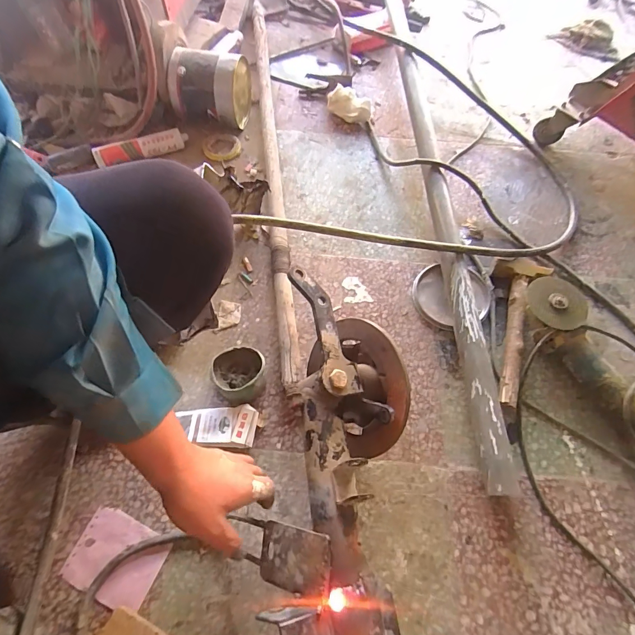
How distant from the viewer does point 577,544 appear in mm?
550

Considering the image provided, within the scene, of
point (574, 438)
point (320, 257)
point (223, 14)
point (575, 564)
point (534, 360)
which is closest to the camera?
point (575, 564)

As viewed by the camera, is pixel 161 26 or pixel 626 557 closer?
pixel 626 557

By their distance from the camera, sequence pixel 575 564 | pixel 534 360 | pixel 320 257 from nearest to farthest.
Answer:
pixel 575 564, pixel 534 360, pixel 320 257

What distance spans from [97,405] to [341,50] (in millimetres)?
1347

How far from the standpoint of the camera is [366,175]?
3.012 feet

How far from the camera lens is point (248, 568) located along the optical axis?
524mm

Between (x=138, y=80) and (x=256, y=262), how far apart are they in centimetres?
57.3

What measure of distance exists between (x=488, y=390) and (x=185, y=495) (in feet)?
1.573

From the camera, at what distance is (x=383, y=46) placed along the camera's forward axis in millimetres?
1165

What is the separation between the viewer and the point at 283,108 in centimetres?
104.8

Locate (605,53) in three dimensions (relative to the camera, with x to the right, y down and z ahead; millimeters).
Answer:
(942, -863, 1214)

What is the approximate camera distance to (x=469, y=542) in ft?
1.801

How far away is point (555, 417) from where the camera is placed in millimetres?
642

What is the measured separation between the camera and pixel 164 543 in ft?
1.732

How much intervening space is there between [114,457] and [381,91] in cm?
113.6

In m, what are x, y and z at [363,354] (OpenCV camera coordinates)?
(0.073, 0.058, 0.587)

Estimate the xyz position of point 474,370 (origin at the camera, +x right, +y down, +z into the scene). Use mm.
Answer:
(267, 90, 631)

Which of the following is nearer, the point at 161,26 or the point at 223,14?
the point at 161,26

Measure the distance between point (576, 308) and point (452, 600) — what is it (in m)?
0.502

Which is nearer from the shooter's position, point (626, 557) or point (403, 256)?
point (626, 557)

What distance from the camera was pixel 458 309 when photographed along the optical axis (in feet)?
2.230

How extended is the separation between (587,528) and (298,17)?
1.651 meters
